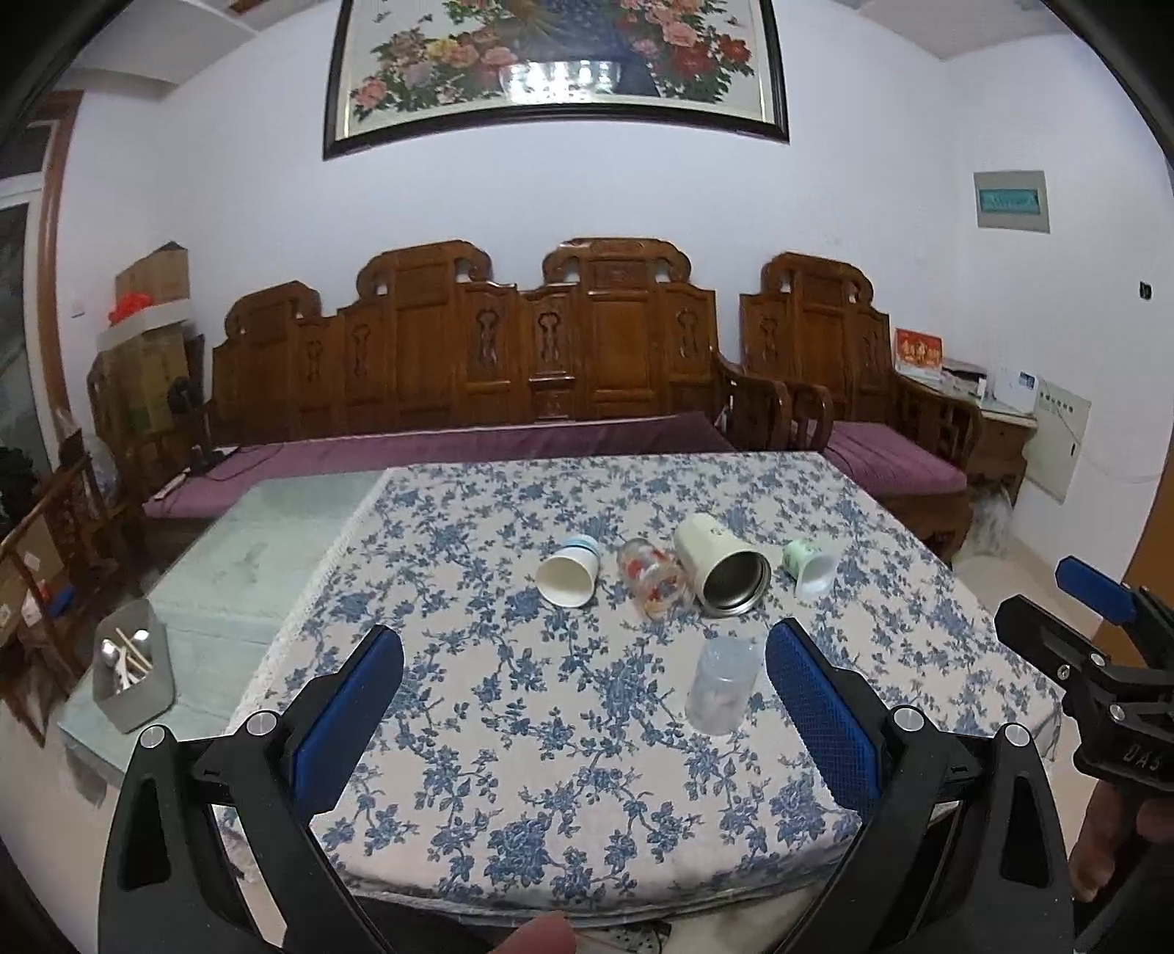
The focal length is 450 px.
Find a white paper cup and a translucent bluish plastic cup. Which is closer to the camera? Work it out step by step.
White paper cup: pixel (569, 574), depth ≈ 52.9 cm
Translucent bluish plastic cup: pixel (727, 667), depth ≈ 34.6 cm
Compare the depths: 34.6 < 52.9
Closer to the camera: translucent bluish plastic cup
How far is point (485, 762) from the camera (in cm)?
34.5
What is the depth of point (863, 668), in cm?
41.5
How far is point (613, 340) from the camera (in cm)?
151.1
